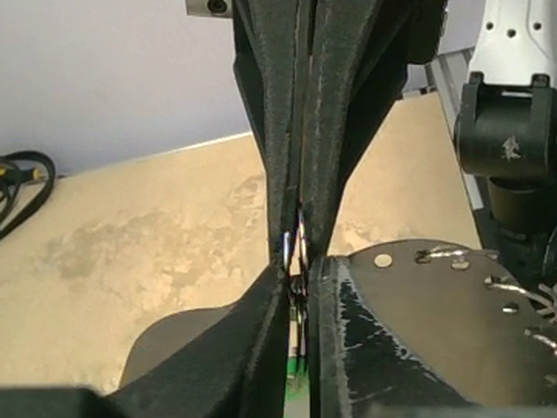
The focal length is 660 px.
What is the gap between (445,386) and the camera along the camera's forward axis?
0.08m

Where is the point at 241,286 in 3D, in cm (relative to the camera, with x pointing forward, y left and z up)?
(62.2, 3.2, -7.0)

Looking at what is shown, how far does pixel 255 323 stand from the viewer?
0.10 meters

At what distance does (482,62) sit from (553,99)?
0.06 metres

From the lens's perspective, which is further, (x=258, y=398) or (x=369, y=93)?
(x=369, y=93)

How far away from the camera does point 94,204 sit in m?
0.79

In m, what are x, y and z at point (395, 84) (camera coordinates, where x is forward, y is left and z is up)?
(0.176, -0.032, 0.034)

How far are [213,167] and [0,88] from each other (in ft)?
0.96

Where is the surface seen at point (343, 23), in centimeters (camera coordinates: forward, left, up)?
(13.9, -1.4, 4.0)

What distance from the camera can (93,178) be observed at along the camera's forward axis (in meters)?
0.83

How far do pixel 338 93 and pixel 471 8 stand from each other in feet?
2.22

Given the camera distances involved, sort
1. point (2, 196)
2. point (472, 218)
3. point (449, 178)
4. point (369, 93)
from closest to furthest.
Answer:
point (369, 93) → point (472, 218) → point (449, 178) → point (2, 196)

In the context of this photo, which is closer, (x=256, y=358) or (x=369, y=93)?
(x=256, y=358)

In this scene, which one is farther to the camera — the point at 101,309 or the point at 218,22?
the point at 218,22

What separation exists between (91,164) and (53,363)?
353 millimetres

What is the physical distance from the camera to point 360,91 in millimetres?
159

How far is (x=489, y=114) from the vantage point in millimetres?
456

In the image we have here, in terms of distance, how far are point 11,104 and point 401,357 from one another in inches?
33.55

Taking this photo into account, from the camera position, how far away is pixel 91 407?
0.04 meters

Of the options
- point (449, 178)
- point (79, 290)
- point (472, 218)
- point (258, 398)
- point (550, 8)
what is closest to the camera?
point (258, 398)

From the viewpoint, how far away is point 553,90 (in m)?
0.44

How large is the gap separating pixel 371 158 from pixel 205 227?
18.7 cm

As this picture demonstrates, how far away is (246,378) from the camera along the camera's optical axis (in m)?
0.09
